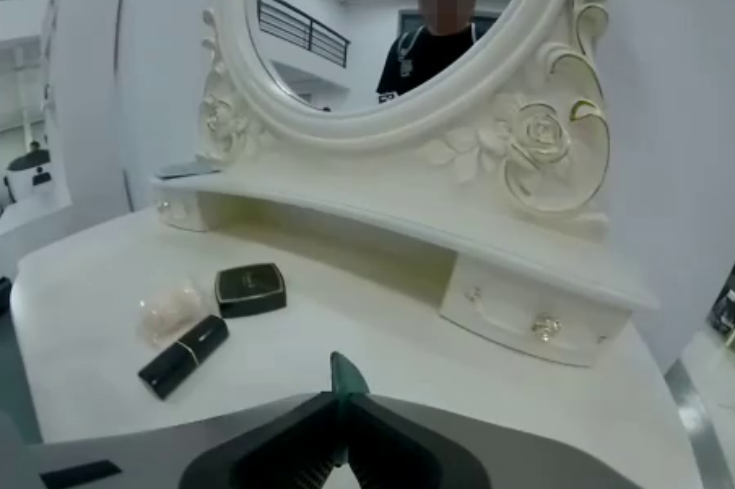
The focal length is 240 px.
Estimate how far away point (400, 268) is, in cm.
32.1
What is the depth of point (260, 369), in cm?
17.1
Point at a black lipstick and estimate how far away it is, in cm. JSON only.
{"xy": [182, 356], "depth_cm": 15.0}
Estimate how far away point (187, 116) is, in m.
0.473
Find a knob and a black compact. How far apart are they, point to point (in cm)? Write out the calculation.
Knob: pixel (543, 327), depth ≈ 17.3 cm
Black compact: pixel (251, 288), depth ≈ 22.5 cm
Offset in the image plane ≈ 25.9 cm
Depth offset = 22.5 - 17.3 = 5.2 cm
Distance = sqrt(offset in the image plane^2 + depth offset^2) = sqrt(25.9^2 + 5.2^2) = 26.4 cm
